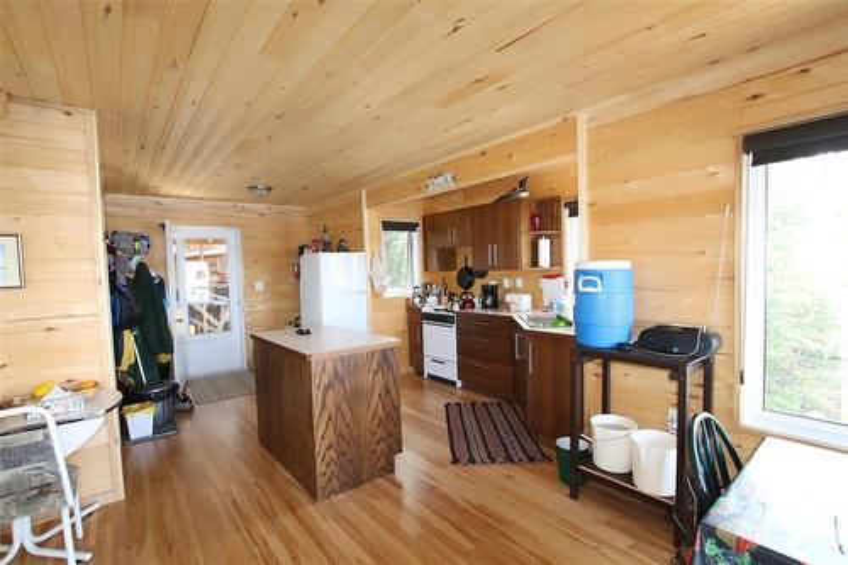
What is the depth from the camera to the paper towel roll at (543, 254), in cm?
437.1
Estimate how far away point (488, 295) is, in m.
4.848
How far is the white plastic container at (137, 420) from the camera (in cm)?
345.0
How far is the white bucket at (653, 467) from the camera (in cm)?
208.0
